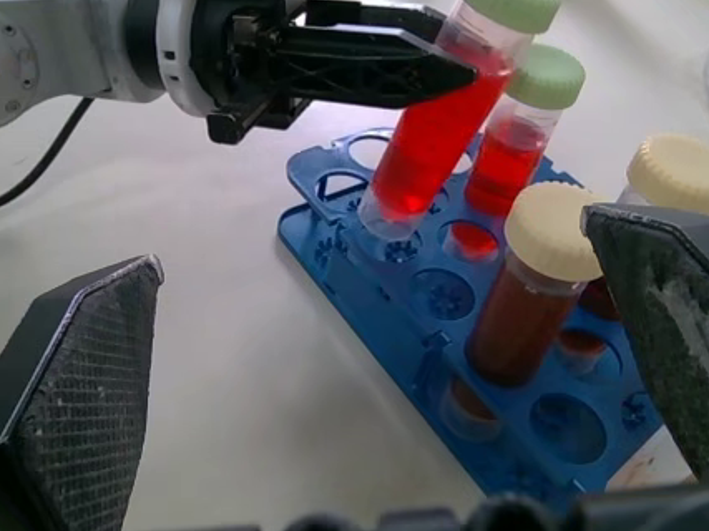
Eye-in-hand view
Input: what depth is the spot at pixel <488, 105> at
Give it in centimetres. No need to be exact. Answer in a sentence.
Output: That's 24 centimetres.
Input: Is the gap between the camera and the spot at pixel <118, 95> smaller than 60 centimetres?
Output: yes
Input: Tell me which of the spot at pixel <332, 342> and the spot at pixel <558, 467> sits nearer to the lens. Answer in a sentence.
Output: The spot at pixel <558, 467> is closer.
Input: What depth would a depth sensor at the camera report for the spot at pixel <352, 349>? Give it in centimetres. No need to be exact. Tell me briefly.
Output: Roughly 30 centimetres from the viewpoint.
Input: Measure how far the spot at pixel <558, 467> and the spot at pixel <118, 95> are from each other. Give it in centimetres. No need to be exact. Tell me briefly.
Output: Roughly 22 centimetres.
Input: Guess how far the spot at pixel <402, 218> is from the lens. Give it in centimetres. No need to be exact. Tell me briefly.
Output: Roughly 27 centimetres from the viewpoint.
